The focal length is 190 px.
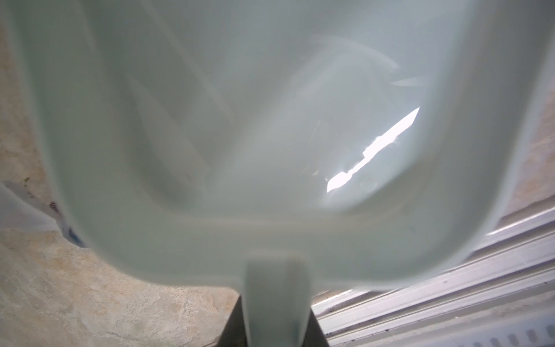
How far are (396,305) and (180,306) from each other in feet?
0.568

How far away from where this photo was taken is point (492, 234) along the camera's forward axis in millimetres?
107

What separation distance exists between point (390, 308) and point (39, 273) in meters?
0.287

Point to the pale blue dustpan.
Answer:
(270, 150)

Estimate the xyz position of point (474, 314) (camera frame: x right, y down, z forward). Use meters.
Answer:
(0.144, 0.084, 0.135)

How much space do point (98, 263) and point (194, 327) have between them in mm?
99

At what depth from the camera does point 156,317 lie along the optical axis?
0.181m

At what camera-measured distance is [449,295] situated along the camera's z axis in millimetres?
132

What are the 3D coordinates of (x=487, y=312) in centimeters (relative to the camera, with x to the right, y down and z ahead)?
(15.1, 8.2, 13.3)

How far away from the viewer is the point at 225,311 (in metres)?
0.166

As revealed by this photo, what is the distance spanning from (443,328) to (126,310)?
266 millimetres

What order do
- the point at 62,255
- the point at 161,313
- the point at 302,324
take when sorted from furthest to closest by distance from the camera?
the point at 161,313, the point at 62,255, the point at 302,324

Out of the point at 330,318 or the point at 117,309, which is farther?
the point at 117,309

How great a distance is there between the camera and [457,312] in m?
0.137

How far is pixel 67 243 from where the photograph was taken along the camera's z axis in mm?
143

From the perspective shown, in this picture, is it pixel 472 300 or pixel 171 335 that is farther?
pixel 171 335

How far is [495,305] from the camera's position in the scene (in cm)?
13.0

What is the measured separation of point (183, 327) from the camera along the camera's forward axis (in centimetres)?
18.5
